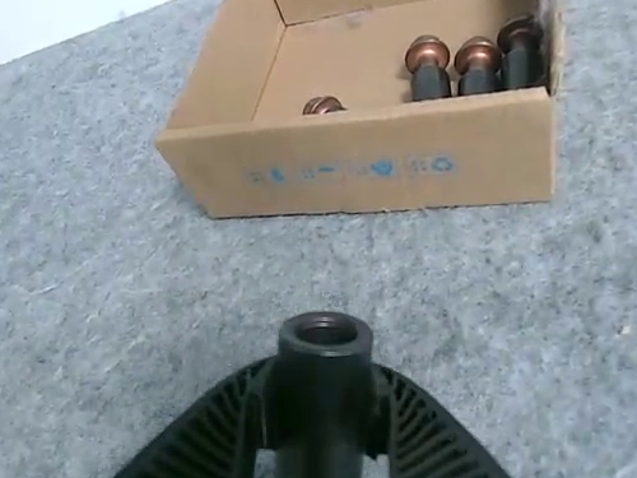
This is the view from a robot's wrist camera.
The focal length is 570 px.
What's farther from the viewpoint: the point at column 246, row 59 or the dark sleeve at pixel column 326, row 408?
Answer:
The point at column 246, row 59.
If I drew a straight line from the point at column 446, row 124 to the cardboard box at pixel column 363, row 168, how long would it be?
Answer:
Approx. 4.0 cm.
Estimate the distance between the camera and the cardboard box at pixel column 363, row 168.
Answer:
Approx. 22.2 cm.
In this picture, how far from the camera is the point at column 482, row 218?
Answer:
Approx. 22.1 cm.
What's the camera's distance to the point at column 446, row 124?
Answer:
Approx. 19.3 cm.
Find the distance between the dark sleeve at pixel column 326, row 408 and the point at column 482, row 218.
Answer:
Approx. 13.2 cm.
